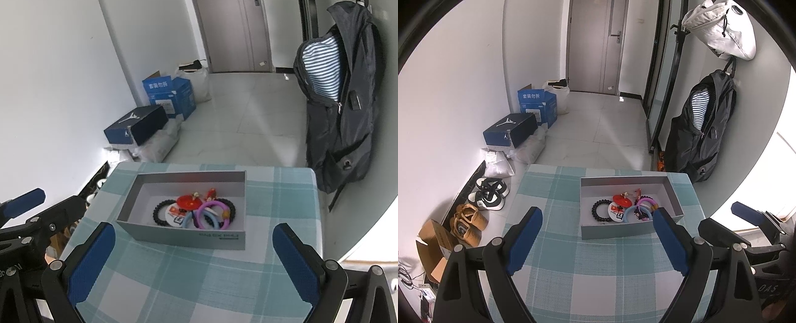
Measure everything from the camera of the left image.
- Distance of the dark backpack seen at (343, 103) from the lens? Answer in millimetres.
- 290 millimetres
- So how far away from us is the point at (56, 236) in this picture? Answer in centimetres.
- 66.9 centimetres
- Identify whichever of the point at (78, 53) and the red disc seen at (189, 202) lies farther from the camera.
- the point at (78, 53)
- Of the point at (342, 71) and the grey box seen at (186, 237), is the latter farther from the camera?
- no
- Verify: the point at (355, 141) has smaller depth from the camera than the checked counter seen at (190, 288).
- no
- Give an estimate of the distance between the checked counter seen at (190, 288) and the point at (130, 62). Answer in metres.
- 1.465 metres
